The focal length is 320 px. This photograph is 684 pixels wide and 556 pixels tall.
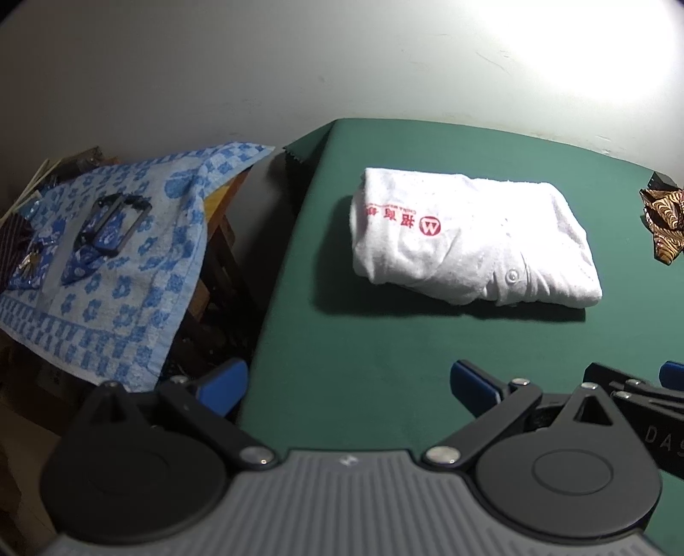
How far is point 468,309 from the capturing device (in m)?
0.27

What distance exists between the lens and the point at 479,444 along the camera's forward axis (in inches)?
2.54

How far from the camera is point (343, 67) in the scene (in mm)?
454

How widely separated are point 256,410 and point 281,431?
0.03m

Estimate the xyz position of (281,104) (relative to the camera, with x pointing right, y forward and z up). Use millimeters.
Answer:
(-130, 514, 335)

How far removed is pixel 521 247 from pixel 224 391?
0.835ft

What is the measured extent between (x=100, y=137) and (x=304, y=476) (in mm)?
880

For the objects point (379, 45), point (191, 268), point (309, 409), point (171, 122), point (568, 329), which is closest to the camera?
point (309, 409)

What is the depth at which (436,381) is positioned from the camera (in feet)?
0.75

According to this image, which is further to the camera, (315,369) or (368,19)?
(368,19)

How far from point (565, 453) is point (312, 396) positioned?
19.5 centimetres

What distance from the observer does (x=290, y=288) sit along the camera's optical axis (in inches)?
11.46

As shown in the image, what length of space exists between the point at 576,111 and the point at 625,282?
387 millimetres

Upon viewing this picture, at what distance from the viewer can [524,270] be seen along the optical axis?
0.24 meters

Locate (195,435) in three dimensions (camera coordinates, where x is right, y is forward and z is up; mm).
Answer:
(-41, 69, -39)

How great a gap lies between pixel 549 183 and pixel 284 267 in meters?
0.40

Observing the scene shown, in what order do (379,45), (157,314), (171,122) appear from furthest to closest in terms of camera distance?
1. (171,122)
2. (379,45)
3. (157,314)

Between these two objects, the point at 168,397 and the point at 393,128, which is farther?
the point at 393,128

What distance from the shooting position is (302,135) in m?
0.56

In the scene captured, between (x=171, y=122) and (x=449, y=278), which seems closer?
(x=449, y=278)

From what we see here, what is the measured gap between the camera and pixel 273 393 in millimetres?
228

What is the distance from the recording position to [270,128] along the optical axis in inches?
21.79

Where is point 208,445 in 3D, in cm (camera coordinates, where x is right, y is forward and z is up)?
(-3.5, 6.5, -3.9)
